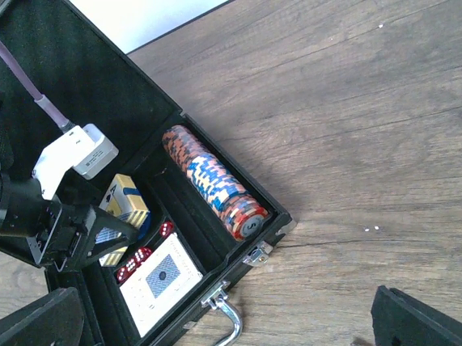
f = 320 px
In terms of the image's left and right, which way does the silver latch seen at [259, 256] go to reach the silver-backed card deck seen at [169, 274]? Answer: left
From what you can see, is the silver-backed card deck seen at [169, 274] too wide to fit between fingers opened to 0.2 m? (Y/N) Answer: N
